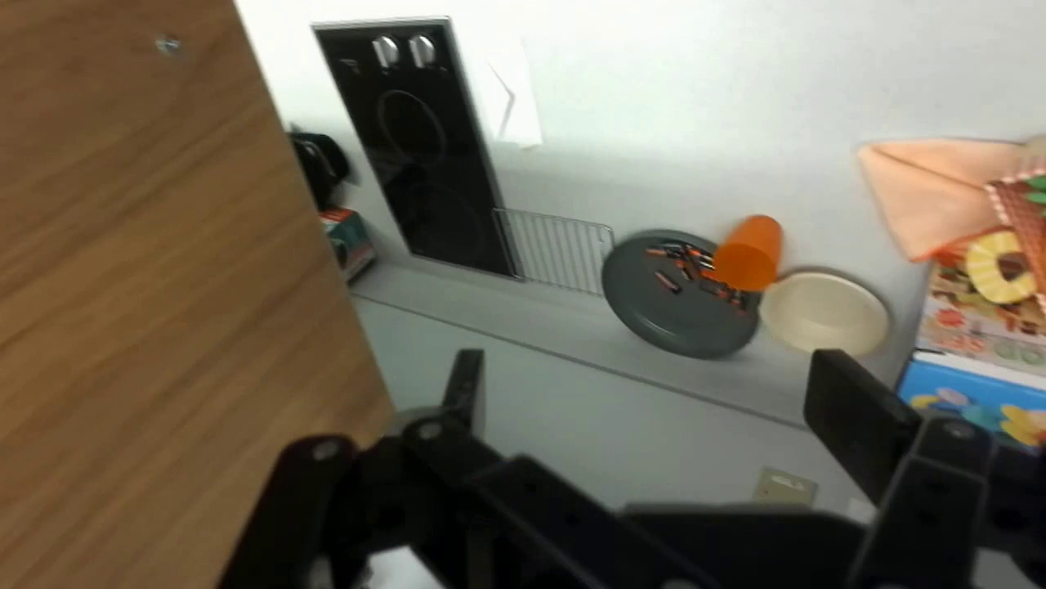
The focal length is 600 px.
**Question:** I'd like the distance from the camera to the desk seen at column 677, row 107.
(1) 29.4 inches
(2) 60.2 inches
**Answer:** 1

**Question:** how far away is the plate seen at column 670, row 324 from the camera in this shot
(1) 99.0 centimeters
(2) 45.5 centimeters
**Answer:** 1

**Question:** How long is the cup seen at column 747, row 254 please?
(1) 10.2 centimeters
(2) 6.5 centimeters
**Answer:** 1

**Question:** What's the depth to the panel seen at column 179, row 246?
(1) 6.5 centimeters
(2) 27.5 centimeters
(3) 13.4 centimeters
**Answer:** 2

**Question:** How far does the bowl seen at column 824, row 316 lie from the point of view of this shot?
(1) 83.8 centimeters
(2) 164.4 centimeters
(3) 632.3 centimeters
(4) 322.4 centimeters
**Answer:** 1

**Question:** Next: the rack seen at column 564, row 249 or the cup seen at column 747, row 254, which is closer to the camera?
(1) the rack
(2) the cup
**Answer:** 2

